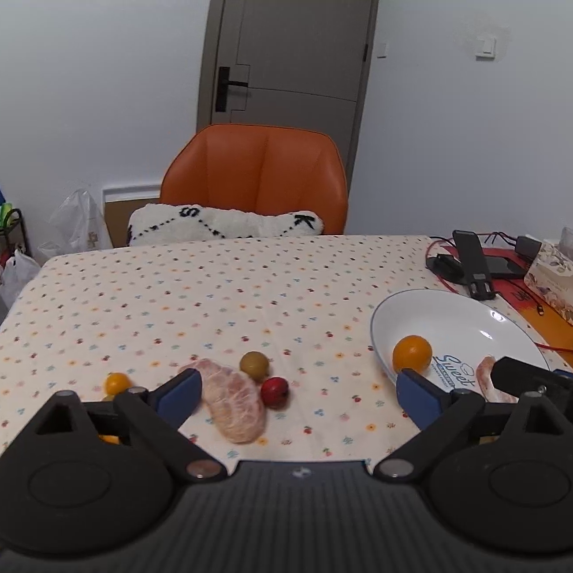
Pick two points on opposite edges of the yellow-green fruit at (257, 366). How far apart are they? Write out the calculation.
True size ≈ 2.6 cm
Edges: (243, 355), (267, 374)
Size in pixels = √((267 - 243)² + (374 - 355)²) = 31 px
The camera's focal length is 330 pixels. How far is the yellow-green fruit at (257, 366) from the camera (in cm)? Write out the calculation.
Distance from the camera = focal length × true size / size in pixels = 330 × 2.6 / 31 = 27.7 cm
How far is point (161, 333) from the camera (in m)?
0.312
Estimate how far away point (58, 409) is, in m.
0.074
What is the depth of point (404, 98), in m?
1.274
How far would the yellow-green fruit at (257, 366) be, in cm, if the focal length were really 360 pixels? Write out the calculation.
Distance from the camera = focal length × true size / size in pixels = 360 × 2.6 / 31 = 30.2 cm
